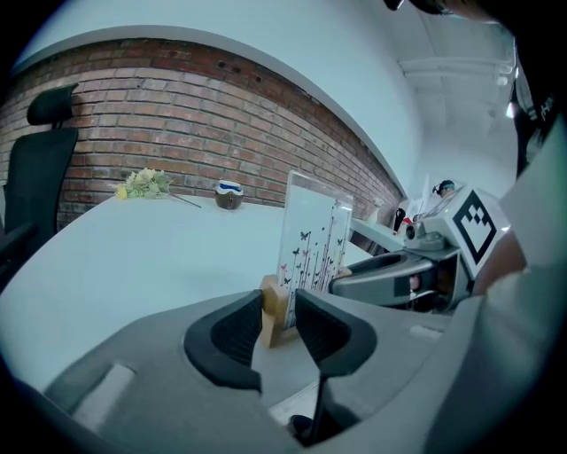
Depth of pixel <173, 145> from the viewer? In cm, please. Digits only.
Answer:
43.2
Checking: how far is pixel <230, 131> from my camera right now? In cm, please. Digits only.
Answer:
53.0
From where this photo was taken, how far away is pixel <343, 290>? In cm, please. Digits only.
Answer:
11.5
